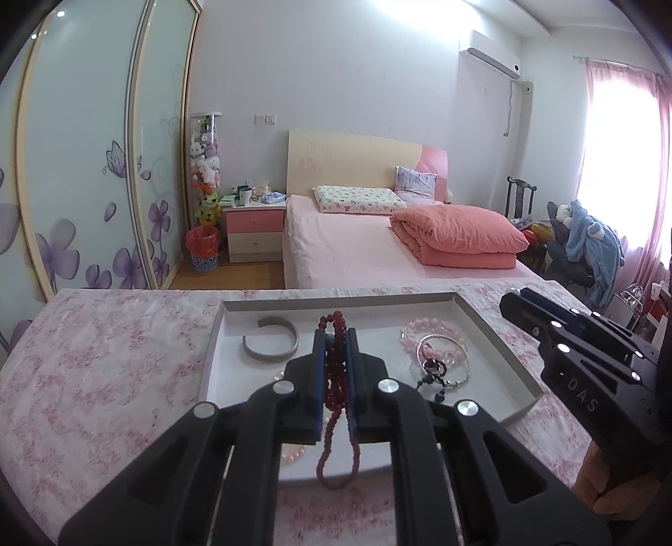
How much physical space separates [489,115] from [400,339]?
2990 millimetres

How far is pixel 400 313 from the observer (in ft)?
1.106

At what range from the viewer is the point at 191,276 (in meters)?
1.702

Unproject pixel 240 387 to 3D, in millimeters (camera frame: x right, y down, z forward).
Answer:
(-92, 110, 222)

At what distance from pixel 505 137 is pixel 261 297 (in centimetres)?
323.6

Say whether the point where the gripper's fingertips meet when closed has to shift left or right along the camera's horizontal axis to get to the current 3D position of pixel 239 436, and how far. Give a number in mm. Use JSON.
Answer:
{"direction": "left", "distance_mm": 23}

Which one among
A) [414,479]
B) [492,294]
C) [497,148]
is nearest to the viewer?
[414,479]

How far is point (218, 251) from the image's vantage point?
193.1 centimetres

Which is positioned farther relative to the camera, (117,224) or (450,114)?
(450,114)

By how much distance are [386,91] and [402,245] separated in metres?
1.508

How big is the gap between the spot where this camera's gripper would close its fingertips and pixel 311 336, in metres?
0.174

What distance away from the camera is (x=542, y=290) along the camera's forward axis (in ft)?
1.517

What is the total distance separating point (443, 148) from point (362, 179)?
3.110ft

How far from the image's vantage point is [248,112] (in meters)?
1.696

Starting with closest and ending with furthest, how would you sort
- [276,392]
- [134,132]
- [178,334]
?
[276,392] → [178,334] → [134,132]

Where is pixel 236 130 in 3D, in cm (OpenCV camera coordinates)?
(-79.6, -115.9, 174.9)

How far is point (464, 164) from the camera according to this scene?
229.4cm

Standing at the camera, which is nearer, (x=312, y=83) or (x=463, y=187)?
(x=312, y=83)

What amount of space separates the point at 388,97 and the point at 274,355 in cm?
234.1

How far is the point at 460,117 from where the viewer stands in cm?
203.0

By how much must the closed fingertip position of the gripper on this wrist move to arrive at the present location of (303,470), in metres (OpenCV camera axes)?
(-0.025, 0.119, 0.028)

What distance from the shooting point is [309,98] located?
5.732ft

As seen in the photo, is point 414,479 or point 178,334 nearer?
point 414,479

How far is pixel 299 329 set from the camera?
0.305m

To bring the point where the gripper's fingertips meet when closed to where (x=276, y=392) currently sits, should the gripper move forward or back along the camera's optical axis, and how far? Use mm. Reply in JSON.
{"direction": "back", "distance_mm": 61}

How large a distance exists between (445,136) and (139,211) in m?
2.596

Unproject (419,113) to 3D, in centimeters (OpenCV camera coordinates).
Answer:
(78.3, -148.6, 195.8)
